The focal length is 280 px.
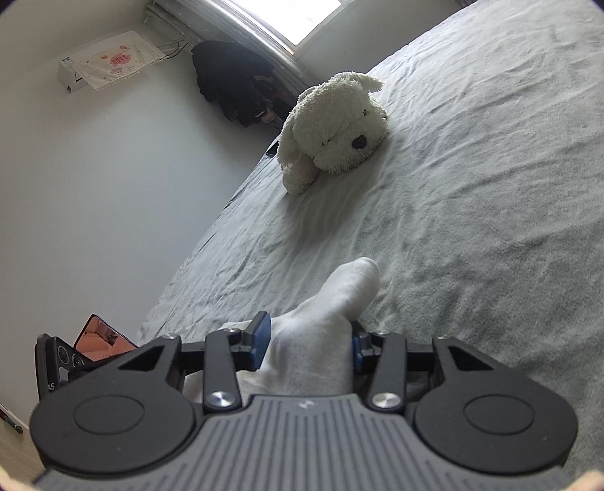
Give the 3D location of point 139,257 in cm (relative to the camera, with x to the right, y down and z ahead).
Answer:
(-101.0, 4.2, 152.6)

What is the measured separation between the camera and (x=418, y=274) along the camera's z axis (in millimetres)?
148

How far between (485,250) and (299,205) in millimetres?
310

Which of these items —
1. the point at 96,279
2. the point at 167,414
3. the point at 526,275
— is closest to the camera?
the point at 167,414

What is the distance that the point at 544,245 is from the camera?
0.302ft

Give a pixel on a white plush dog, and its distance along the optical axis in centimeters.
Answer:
(332, 132), 34.1 centimeters

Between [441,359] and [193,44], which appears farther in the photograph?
[193,44]

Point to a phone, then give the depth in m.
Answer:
[101,336], 0.350 m

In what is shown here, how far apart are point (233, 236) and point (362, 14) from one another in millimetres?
2186

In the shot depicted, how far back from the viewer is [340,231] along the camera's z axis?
0.838ft

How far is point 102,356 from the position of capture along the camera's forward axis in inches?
13.30

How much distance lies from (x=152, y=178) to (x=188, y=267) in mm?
1142

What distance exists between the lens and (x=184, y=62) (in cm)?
206.9

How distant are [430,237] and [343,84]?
10.15 inches

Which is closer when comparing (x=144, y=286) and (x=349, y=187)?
(x=349, y=187)

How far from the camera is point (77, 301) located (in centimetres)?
118.9

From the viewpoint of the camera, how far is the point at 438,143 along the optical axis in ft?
0.73

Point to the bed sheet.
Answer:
[472, 227]

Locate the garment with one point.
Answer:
[347,291]

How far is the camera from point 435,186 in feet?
0.62

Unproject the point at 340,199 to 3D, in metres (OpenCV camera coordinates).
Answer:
(0.041, -0.057, 0.308)
